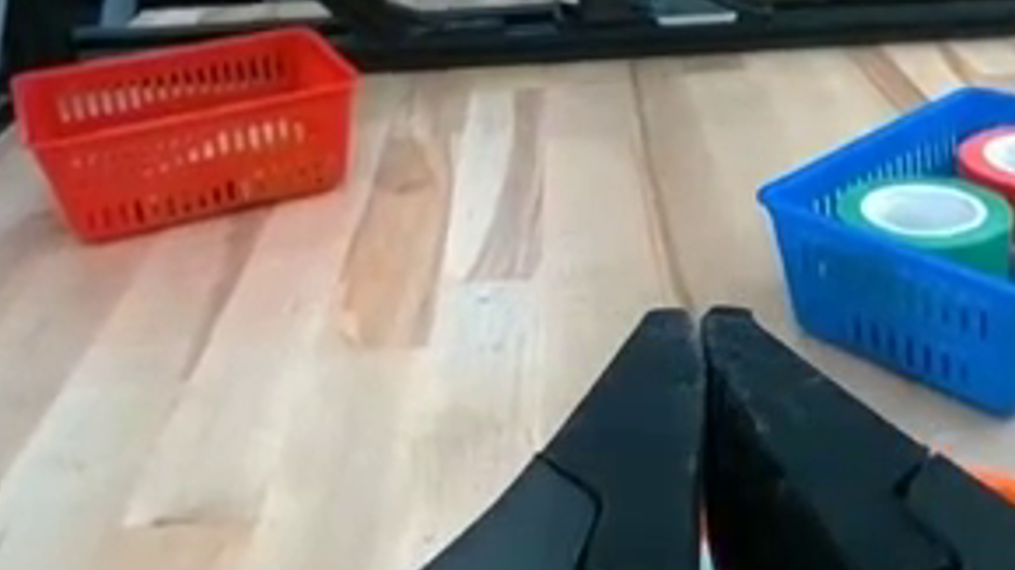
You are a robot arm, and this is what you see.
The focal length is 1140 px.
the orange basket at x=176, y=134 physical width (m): 0.139
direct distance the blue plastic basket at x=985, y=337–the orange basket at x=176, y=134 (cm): 36.3
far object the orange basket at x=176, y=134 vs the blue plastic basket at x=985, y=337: orange basket
